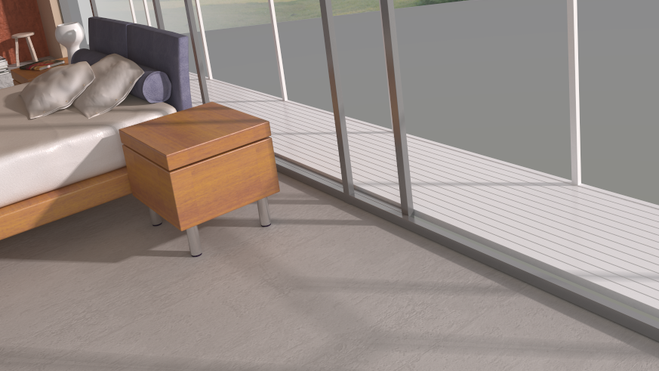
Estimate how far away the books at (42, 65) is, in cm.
561.1
